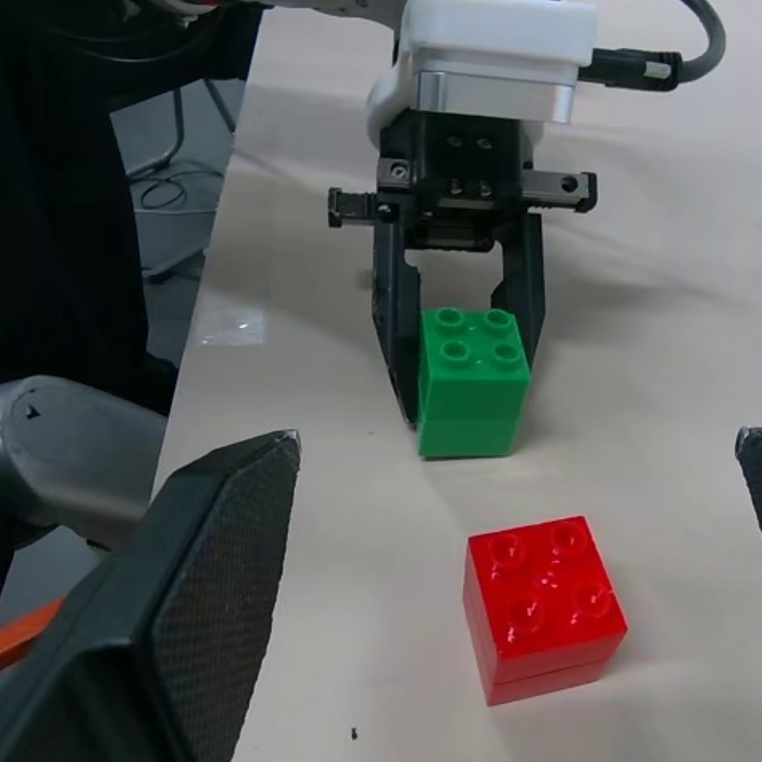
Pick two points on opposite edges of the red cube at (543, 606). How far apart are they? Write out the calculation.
Real size ≈ 4.2 cm
Edges: (524, 526), (563, 689)
Apparent size = √((563 − 524)² + (689 − 526)²) = 168 px
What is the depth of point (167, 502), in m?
0.07
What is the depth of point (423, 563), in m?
0.18
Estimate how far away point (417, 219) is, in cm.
21.6
